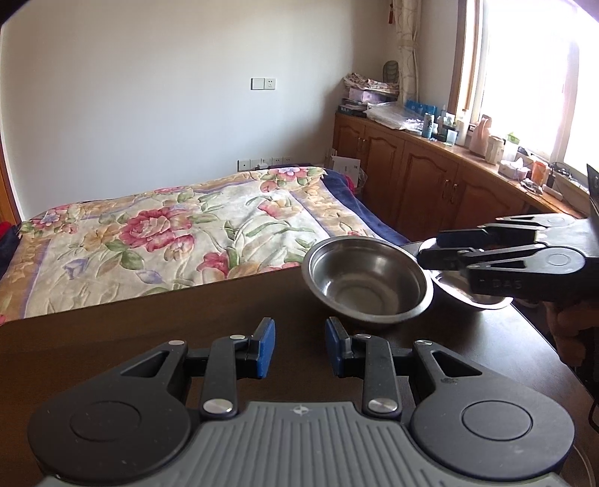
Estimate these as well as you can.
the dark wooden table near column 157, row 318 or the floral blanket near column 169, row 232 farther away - The floral blanket.
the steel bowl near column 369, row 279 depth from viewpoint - 31.1 cm.
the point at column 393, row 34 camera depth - 156.6 cm.
